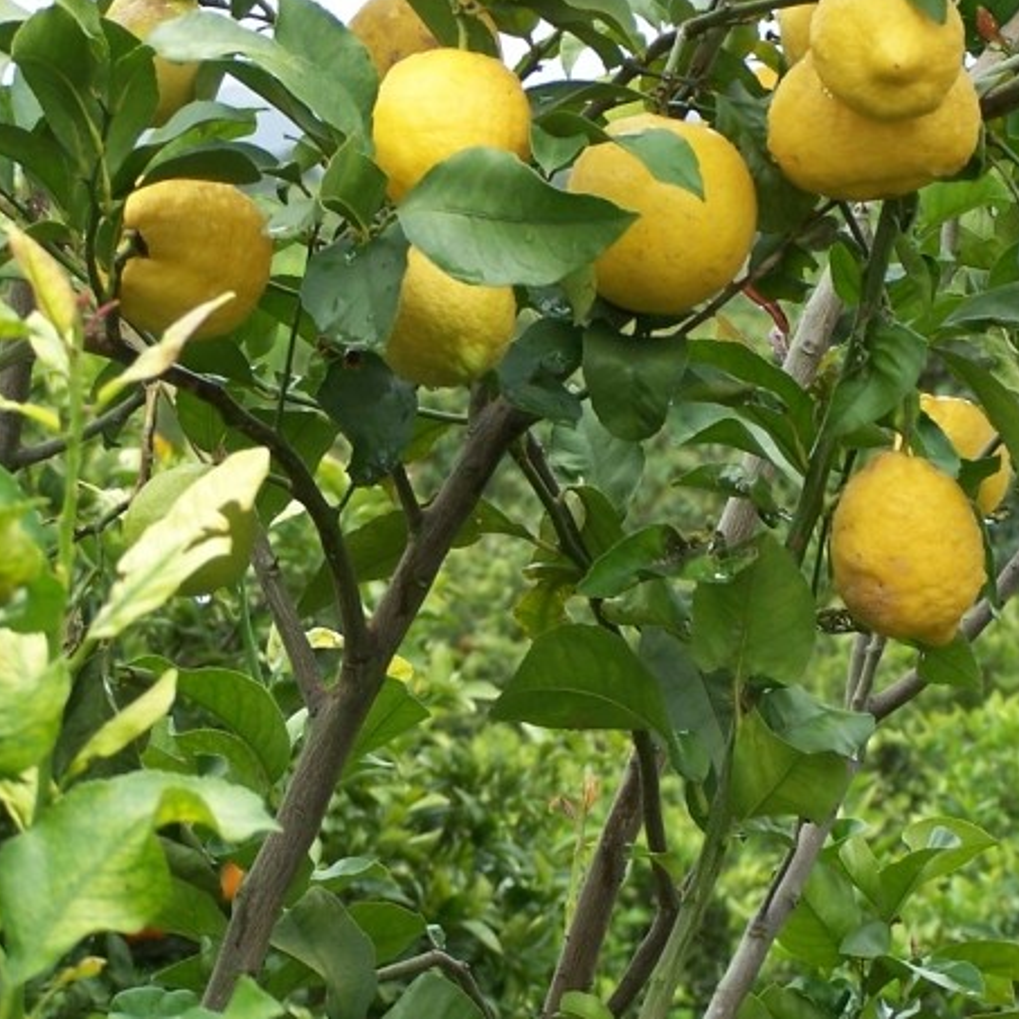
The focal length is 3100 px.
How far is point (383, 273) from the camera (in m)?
1.192
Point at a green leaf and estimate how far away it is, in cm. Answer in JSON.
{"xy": [104, 860], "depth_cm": 91.5}
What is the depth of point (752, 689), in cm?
132.1
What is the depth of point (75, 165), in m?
1.215
